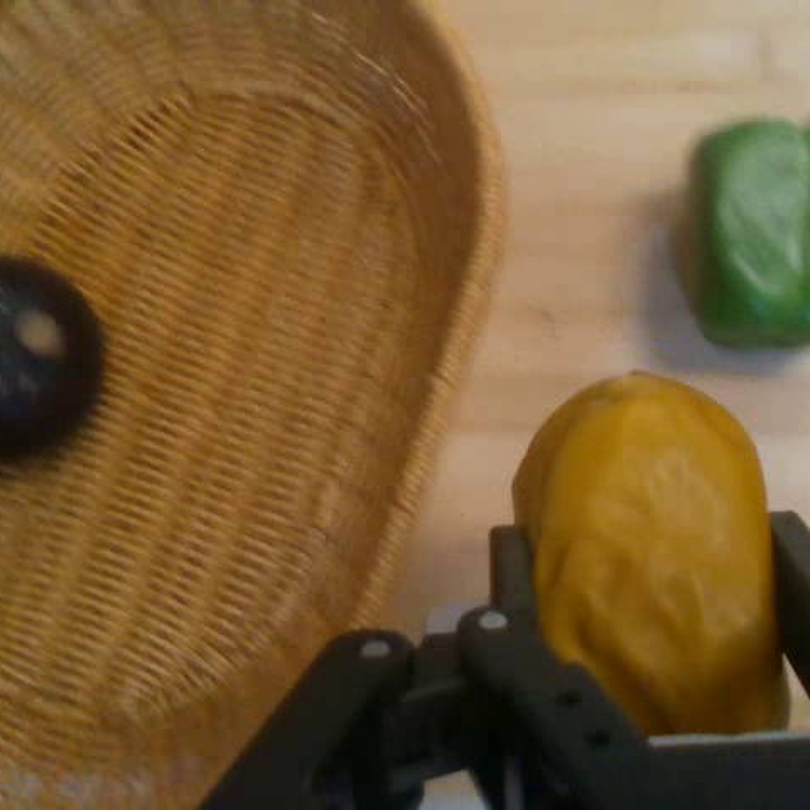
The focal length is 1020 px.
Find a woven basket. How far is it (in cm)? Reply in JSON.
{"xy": [260, 178], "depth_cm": 43.1}
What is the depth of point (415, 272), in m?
0.411
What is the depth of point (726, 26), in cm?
41.6
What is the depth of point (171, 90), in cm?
44.4
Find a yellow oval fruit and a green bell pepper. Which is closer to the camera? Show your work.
Yellow oval fruit: at (638, 485), depth ≈ 16.6 cm
Green bell pepper: at (788, 198), depth ≈ 34.2 cm
Depths: 16.6 < 34.2
Answer: yellow oval fruit
